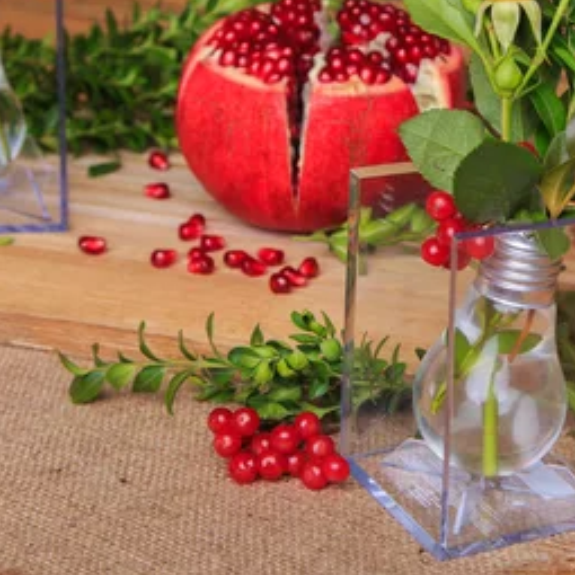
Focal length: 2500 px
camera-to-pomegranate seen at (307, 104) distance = 953 millimeters
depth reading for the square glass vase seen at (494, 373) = 735 millimeters
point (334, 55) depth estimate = 961 millimeters
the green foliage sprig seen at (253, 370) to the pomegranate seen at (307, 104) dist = 171 millimeters
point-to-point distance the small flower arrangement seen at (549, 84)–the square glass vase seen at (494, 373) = 86 millimeters
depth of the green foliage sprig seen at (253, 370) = 807 millimeters
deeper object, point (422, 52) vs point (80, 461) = Point (422, 52)
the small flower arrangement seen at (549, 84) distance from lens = 735 millimeters
